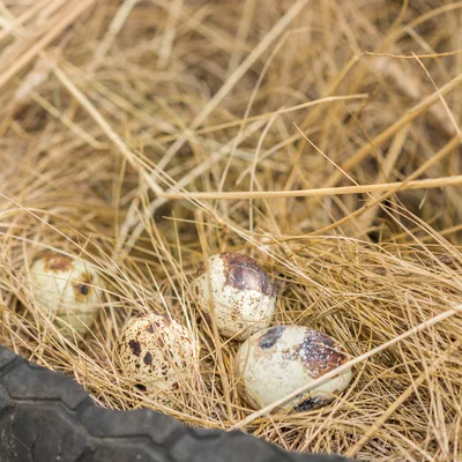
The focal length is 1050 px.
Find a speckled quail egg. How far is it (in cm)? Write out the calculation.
Location: (289, 367)
Edges: (233, 367), (350, 369)
Apparent span = √((350 - 233)² + (369 - 367)²) = 117 px
Actual span ≈ 3.2 cm
Depth = focal length × actual span / apparent span = 1050 × 3.2 / 117 = 28.7 cm
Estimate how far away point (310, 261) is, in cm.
31.9
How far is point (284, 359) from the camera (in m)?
0.29
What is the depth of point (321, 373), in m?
0.29
